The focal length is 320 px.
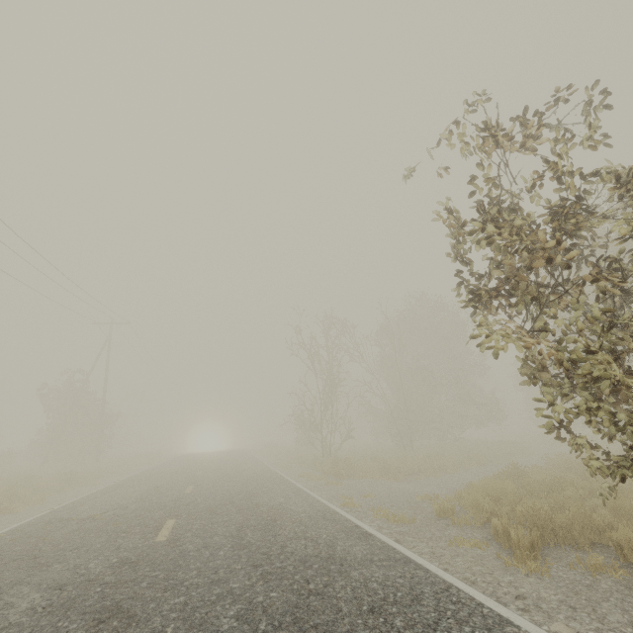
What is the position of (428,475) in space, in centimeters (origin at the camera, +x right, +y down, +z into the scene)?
(489, 692, 1379)

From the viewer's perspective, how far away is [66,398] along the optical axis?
2491 cm

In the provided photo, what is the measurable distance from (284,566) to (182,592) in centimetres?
127

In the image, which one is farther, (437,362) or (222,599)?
(437,362)

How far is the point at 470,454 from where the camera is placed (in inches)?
702

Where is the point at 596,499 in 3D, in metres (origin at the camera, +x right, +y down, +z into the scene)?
(6.06, 3.97, 6.84)

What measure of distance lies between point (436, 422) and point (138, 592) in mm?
26504

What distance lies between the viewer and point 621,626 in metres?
3.06

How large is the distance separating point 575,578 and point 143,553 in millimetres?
5979

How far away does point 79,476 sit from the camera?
16.4 m

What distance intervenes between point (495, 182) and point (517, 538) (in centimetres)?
509

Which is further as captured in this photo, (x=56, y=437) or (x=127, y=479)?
(x=56, y=437)

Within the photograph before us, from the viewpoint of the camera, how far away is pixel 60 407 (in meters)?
25.4

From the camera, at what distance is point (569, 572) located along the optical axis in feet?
13.8

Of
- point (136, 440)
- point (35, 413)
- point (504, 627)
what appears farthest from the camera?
point (35, 413)

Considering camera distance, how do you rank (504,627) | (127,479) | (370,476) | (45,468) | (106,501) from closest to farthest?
(504,627) < (106,501) < (370,476) < (127,479) < (45,468)

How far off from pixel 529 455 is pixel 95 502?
74.0 ft

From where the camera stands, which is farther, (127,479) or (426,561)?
(127,479)

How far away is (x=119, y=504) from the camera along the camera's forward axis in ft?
28.5

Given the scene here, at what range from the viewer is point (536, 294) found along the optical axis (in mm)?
3881

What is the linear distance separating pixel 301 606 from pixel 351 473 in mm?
11503
